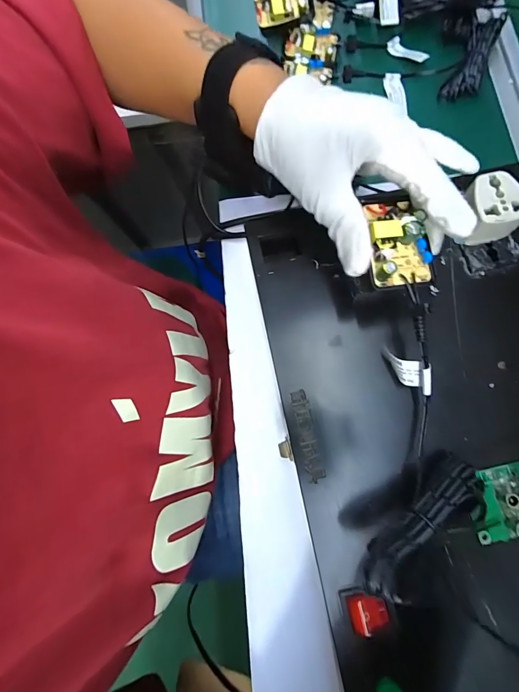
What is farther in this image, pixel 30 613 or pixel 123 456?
pixel 123 456

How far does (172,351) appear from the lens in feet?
0.828

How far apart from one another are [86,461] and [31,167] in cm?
17.1

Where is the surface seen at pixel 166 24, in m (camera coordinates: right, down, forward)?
(-0.058, -0.203, 0.218)

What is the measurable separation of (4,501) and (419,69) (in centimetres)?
48.1

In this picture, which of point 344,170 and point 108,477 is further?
point 108,477

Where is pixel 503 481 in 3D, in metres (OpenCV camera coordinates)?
(0.156, 0.086, 0.221)

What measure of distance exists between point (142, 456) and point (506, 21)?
534 millimetres

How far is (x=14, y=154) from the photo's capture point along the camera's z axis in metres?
0.200

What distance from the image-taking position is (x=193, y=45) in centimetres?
21.3

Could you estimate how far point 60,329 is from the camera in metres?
0.194

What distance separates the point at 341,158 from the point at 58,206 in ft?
0.617

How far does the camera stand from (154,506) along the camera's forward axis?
25.3 cm

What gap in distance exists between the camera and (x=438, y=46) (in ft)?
1.120

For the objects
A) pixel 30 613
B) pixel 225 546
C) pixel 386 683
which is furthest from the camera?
pixel 225 546

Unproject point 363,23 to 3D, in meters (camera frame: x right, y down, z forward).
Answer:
(0.111, -0.344, 0.350)

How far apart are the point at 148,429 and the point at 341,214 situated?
18.3 centimetres

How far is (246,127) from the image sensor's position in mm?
223

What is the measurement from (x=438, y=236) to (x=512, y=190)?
0.080 metres

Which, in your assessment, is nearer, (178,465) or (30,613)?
(30,613)

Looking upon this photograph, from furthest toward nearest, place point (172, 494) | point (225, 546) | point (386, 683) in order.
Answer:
point (225, 546) → point (172, 494) → point (386, 683)

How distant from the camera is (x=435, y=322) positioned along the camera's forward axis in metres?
0.249

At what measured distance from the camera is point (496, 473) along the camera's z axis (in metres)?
0.223
